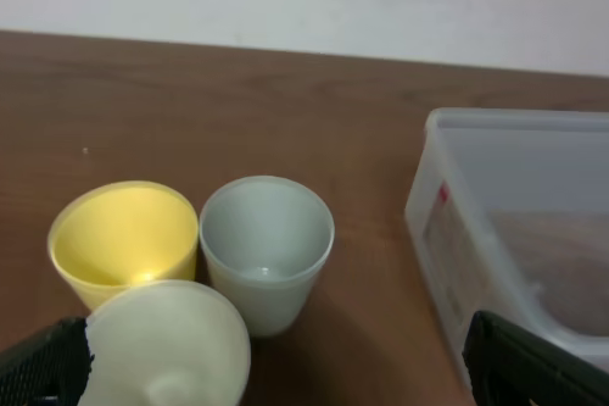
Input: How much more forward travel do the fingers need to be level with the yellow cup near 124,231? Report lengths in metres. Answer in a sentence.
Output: The yellow cup near 124,231 lies ahead of the gripper tips, along the gripper axis, by 0.145 metres.
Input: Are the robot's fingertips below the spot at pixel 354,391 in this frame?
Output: No.
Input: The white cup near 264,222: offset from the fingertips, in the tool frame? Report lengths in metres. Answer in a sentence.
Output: In the end effector's own frame, reaching the white cup near 264,222 takes a move of 0.003 metres to the left, 0.063 metres down and 0.162 metres forward.
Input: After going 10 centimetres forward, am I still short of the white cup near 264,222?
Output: Yes
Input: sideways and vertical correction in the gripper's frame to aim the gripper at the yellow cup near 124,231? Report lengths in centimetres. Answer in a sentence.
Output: The alignment correction needed for the yellow cup near 124,231 in the gripper's own frame is 9.2 centimetres to the left and 6.0 centimetres down.
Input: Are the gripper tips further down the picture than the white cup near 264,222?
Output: Yes.
